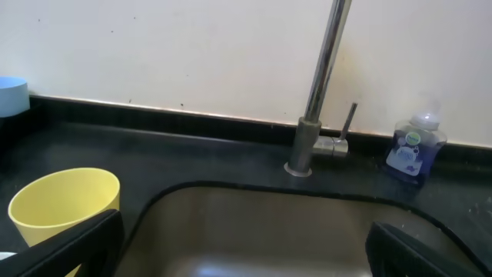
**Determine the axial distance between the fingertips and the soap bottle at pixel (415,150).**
26.3 centimetres.

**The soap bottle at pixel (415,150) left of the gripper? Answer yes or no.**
No.

